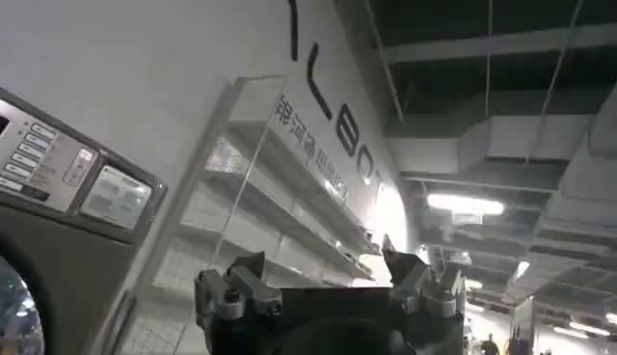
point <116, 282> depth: 0.480 metres
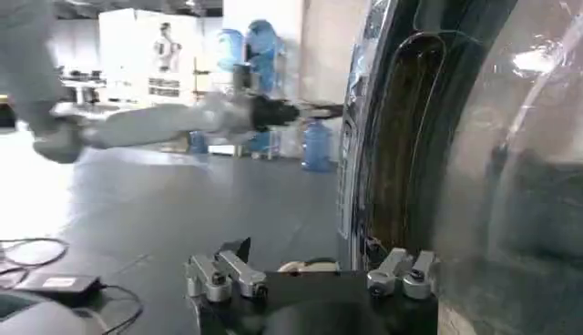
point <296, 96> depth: 3.158 metres
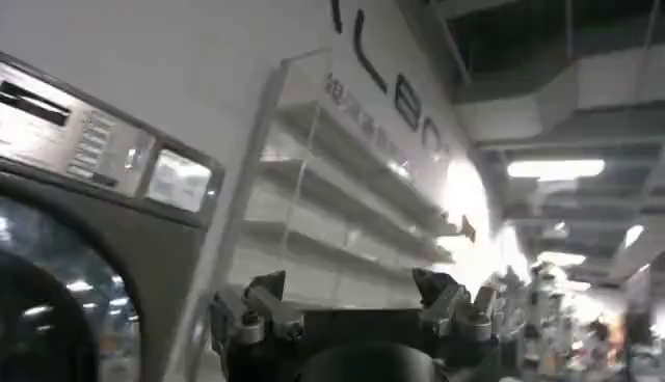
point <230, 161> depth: 1.255 metres
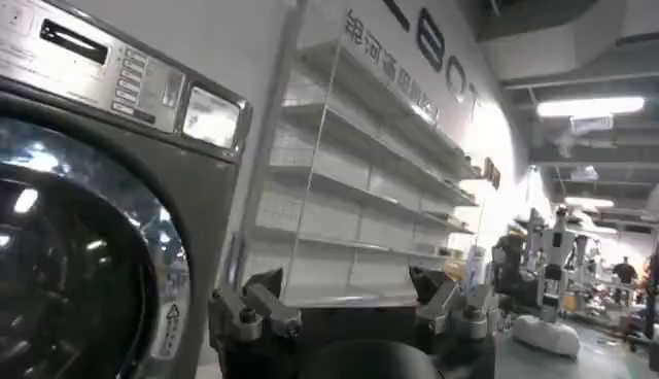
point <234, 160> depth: 0.564 metres
